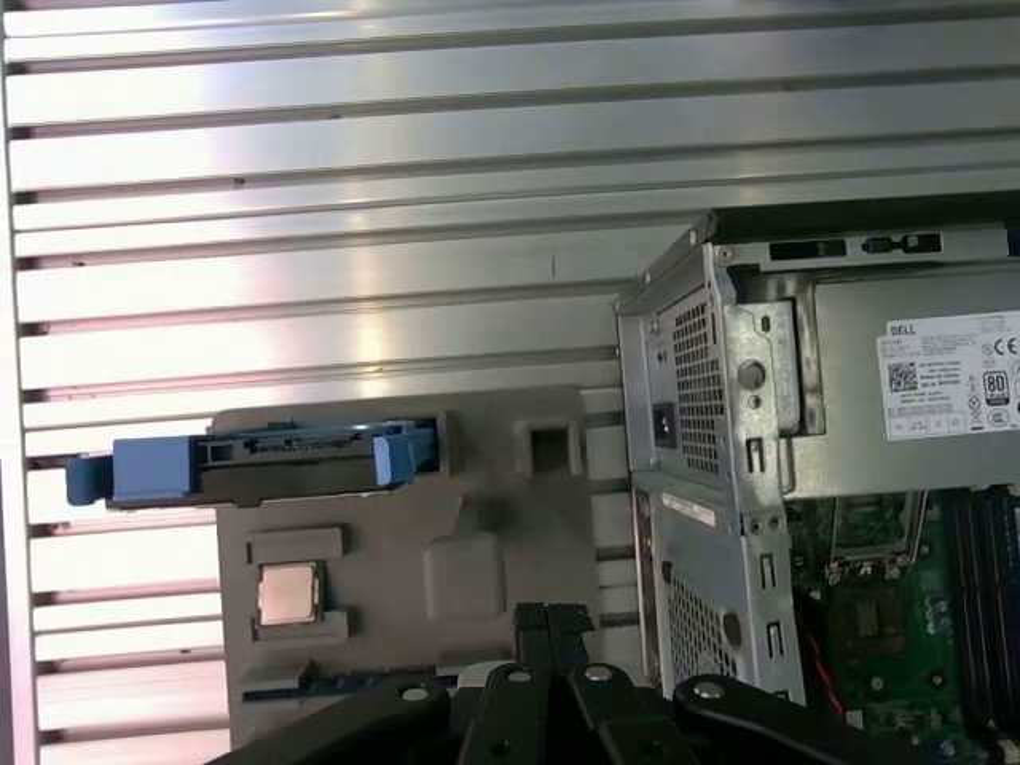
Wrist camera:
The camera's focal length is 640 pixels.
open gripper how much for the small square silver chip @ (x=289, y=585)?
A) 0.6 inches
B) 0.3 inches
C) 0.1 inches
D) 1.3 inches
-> D)
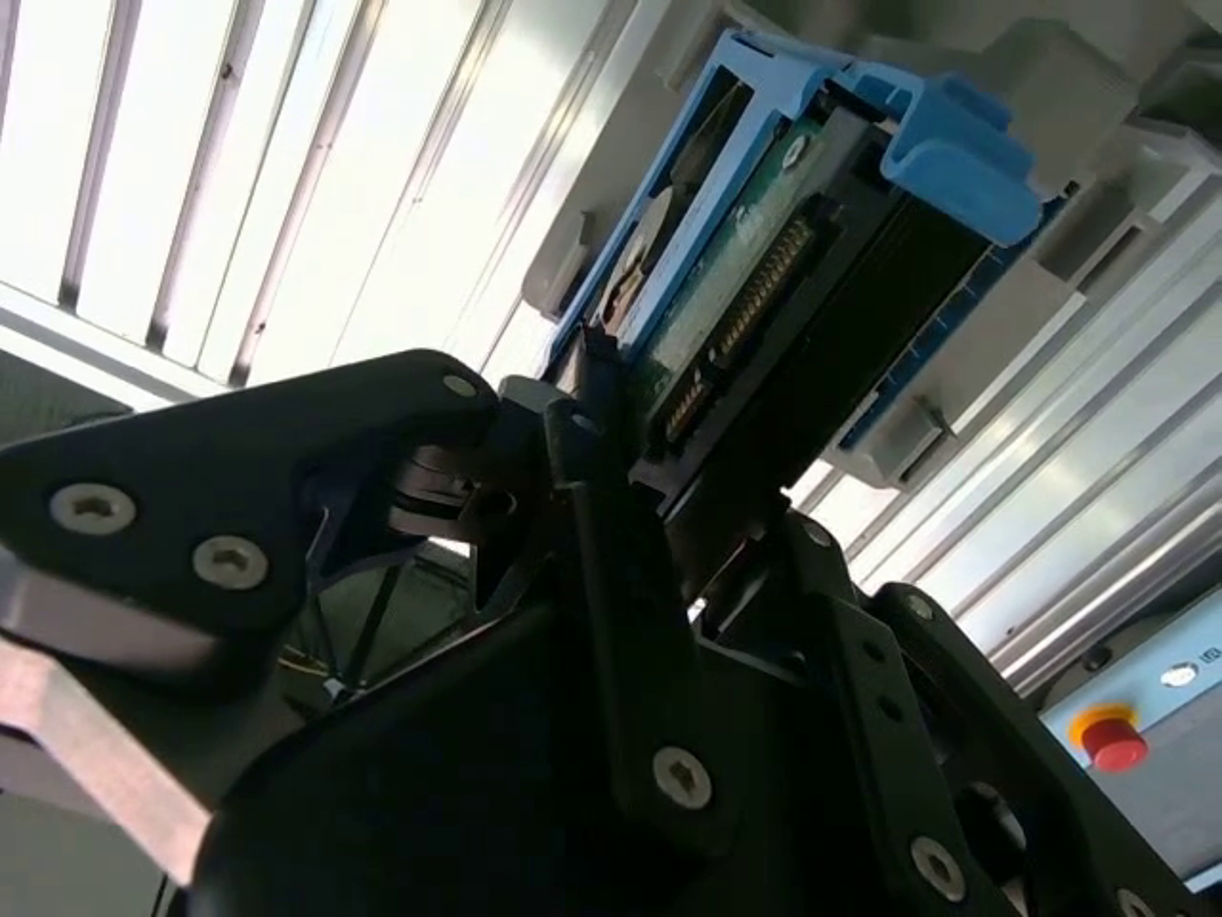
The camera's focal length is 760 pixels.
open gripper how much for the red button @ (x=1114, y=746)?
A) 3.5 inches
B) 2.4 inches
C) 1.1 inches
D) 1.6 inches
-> C)
